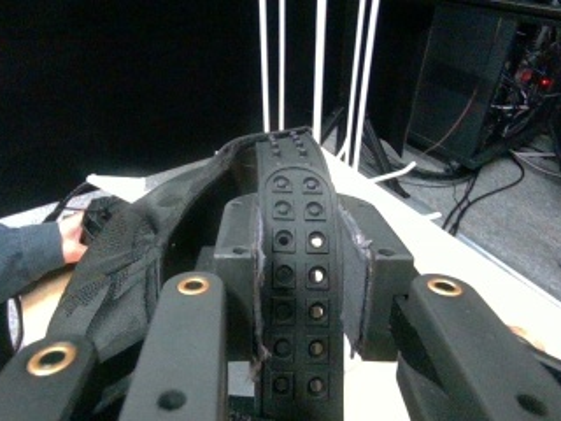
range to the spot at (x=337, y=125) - 173.4cm
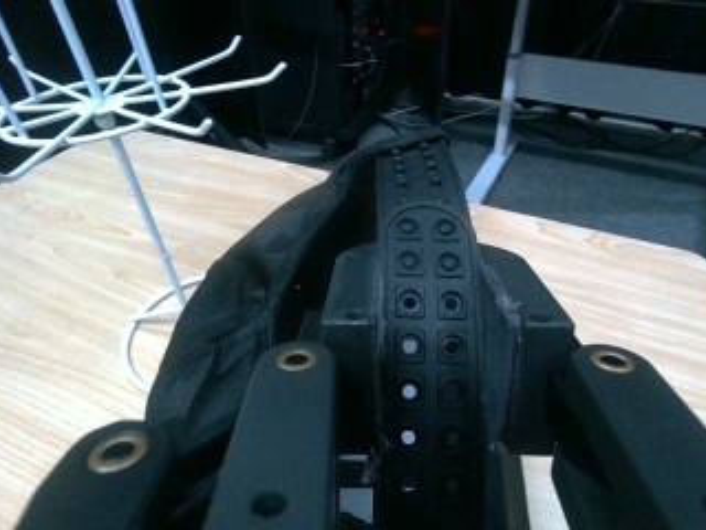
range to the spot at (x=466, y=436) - 8.4cm
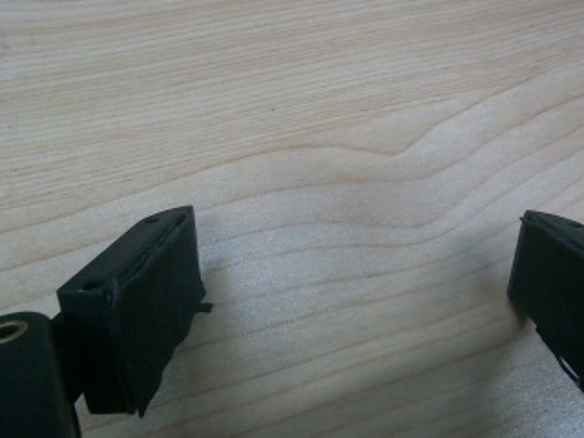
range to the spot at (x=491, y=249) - 13.2cm
